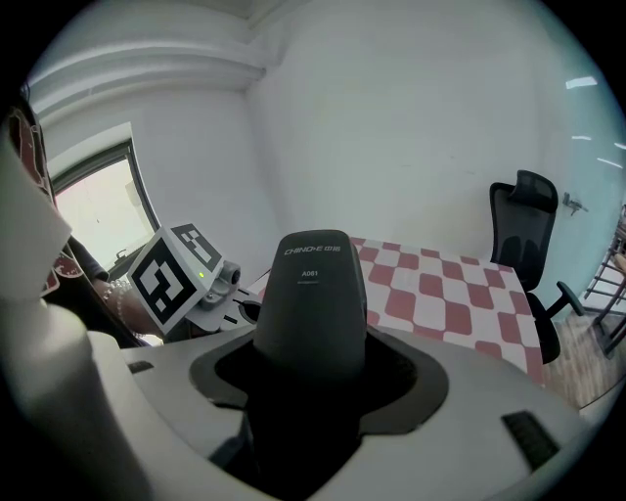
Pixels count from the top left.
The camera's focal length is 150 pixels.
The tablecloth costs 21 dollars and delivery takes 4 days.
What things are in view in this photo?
A checkered tablecloth, a black office chair, a window, a cube with black-and-white markers, a door handle and part of a gripper
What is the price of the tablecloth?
The tablecloth costs 21 dollars.
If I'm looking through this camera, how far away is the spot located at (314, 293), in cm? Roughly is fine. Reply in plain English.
The spot located at (314, 293) appears at a camera distance of 8cm.
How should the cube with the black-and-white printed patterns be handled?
Hold it without covering or scratching the printed patterns, so that a camera can still read them.
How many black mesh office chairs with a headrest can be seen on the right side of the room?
One chair
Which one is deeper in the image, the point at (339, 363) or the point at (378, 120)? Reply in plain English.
As for the point at (378, 120) and the point at (339, 363), the farther away is the point at (378, 120).
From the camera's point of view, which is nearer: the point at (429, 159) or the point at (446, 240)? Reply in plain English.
Between the point at (429, 159) and the point at (446, 240), the one more in the foreground is the point at (429, 159).
